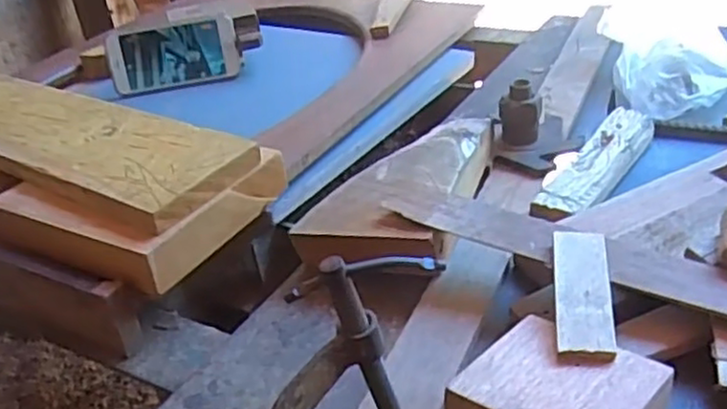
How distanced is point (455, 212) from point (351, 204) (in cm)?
8.4

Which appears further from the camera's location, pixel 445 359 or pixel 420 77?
pixel 420 77

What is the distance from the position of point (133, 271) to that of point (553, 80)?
49.0 centimetres

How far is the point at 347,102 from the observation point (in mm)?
737

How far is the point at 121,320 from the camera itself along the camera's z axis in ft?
1.643

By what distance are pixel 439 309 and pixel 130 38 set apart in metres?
0.581

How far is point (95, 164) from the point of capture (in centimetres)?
55.4

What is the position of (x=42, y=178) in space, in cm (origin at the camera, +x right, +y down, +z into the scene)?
(-25.3, -2.1, 56.2)

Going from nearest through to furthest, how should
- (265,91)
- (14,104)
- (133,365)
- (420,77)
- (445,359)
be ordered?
(445,359) → (133,365) → (14,104) → (420,77) → (265,91)

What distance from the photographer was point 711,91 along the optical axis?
2.262 feet

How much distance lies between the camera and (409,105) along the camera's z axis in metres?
0.783

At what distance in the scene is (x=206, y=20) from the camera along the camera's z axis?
87.9 centimetres

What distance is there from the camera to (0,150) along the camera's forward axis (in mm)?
603

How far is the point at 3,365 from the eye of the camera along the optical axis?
3.914 ft

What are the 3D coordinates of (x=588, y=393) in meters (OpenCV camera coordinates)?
(0.119, 0.100, 0.377)

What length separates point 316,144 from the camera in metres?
0.686

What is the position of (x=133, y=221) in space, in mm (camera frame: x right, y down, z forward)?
(-160, 12, 496)

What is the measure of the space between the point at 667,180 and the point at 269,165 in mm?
318

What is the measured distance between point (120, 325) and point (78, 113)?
245 millimetres

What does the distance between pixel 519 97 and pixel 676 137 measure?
0.157 m

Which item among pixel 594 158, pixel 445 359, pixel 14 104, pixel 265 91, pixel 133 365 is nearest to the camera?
pixel 445 359

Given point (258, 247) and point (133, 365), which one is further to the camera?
point (258, 247)

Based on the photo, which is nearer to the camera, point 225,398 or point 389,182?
point 225,398
